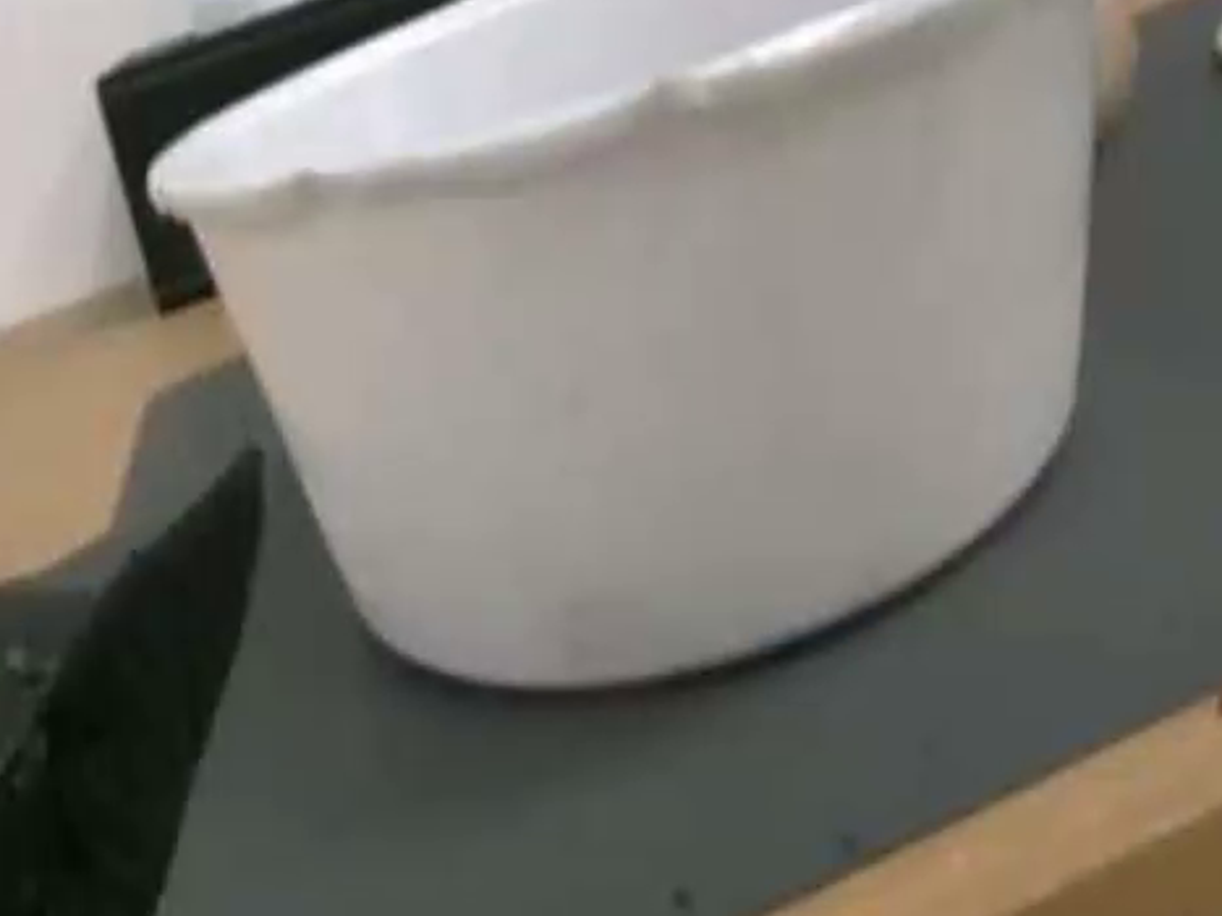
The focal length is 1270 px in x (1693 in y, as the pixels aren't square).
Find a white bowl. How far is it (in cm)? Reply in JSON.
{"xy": [652, 283], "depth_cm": 21.8}
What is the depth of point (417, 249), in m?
0.221
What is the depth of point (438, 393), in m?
0.236
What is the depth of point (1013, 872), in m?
0.203
